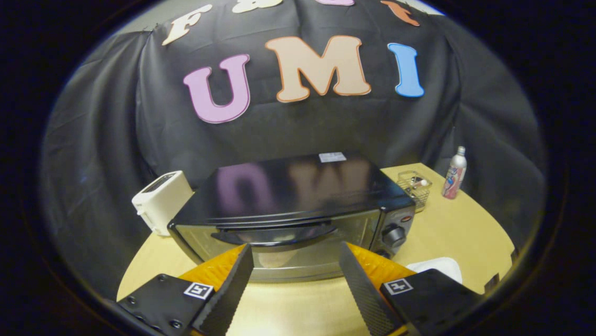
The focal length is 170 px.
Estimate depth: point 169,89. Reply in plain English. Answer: It's about 52.4 centimetres away.
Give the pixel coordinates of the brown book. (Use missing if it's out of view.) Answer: missing
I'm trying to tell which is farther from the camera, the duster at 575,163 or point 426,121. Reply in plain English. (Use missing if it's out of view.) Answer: missing
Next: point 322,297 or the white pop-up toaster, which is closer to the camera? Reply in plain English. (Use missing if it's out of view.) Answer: The nearer one is point 322,297.
